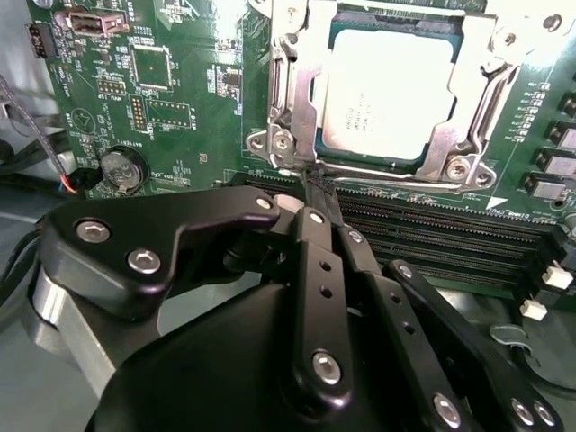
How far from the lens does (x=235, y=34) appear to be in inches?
5.17

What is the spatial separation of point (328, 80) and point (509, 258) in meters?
0.112

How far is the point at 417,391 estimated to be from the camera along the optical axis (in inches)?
2.60

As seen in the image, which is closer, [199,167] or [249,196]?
[249,196]

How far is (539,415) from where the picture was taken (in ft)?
0.254

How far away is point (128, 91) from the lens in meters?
0.153

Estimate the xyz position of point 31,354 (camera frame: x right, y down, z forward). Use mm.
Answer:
(-100, 55, 138)

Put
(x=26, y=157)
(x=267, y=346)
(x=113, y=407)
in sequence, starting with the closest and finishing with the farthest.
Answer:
1. (x=113, y=407)
2. (x=267, y=346)
3. (x=26, y=157)

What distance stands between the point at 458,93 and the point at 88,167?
0.174 metres

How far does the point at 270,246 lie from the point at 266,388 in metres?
0.053

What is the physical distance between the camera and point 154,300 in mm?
69

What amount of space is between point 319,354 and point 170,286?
0.032 meters

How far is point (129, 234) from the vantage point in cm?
7.6

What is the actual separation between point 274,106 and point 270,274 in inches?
2.62

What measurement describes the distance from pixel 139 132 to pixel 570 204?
0.187 meters

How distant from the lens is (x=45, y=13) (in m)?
0.141

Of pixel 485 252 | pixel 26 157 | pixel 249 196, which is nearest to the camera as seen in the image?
pixel 249 196

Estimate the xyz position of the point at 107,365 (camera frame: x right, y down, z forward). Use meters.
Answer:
(-0.032, 0.027, 0.062)

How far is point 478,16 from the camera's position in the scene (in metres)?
0.109

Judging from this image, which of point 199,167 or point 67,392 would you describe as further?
point 199,167

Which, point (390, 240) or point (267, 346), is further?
point (390, 240)

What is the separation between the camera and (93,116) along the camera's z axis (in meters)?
0.164

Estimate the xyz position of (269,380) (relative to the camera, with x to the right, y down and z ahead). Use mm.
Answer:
(-3, 30, 63)
